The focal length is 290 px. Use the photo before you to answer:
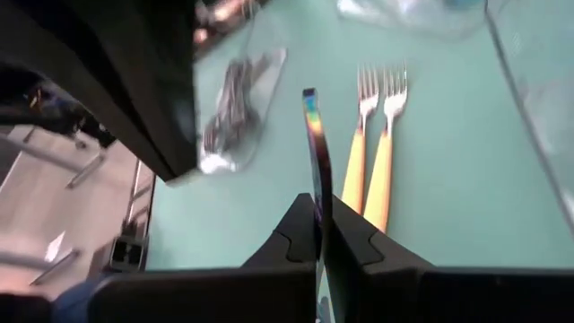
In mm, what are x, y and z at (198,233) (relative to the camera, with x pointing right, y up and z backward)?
(-120, -100, -405)

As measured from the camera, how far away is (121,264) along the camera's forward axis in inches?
16.07

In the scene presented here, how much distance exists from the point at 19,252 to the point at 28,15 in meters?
3.508

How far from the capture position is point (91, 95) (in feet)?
0.326

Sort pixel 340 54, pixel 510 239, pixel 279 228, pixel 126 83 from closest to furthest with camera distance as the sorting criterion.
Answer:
pixel 279 228 < pixel 126 83 < pixel 510 239 < pixel 340 54

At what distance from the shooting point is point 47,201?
2975 mm

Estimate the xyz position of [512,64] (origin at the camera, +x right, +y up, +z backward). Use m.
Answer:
(0.198, 0.085, -0.251)

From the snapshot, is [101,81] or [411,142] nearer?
[101,81]

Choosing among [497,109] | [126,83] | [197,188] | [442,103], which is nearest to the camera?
[126,83]

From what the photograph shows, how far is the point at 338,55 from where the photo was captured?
0.405 metres

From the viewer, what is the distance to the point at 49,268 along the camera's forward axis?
7.860 ft

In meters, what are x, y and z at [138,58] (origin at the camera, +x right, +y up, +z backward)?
(-0.049, 0.034, -0.096)

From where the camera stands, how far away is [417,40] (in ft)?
1.083

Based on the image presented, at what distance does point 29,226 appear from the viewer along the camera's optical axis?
2.790 meters

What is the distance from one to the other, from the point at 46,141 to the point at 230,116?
3541mm

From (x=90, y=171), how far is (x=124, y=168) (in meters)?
0.742

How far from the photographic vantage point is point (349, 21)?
0.426m

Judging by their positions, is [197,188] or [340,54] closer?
[340,54]

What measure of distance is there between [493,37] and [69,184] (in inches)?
147.99

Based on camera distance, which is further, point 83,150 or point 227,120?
point 83,150

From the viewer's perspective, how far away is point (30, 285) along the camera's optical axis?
2.471m

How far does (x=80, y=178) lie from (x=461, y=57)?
11.866 feet

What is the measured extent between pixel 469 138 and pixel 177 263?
0.379 m
